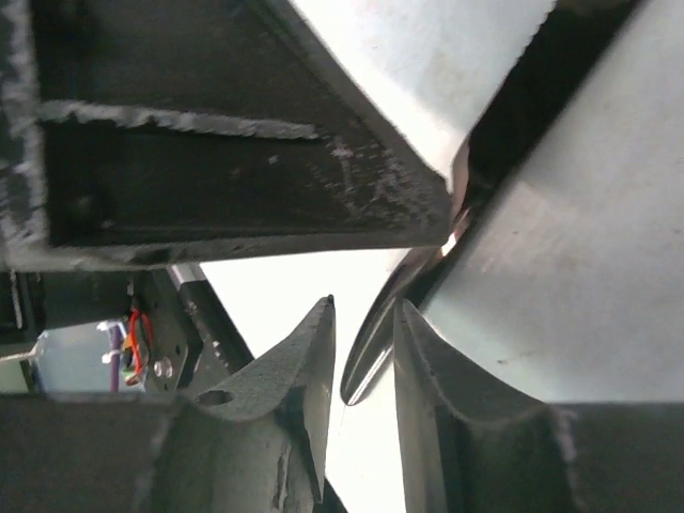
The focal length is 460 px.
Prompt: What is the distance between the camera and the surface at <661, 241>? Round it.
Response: 0.10 m

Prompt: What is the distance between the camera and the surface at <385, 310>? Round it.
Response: 0.17 m

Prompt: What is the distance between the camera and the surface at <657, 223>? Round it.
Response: 0.10 m

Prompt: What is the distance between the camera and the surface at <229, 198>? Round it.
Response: 0.09 m

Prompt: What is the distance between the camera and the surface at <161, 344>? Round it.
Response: 0.31 m

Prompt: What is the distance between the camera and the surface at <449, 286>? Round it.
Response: 0.15 m

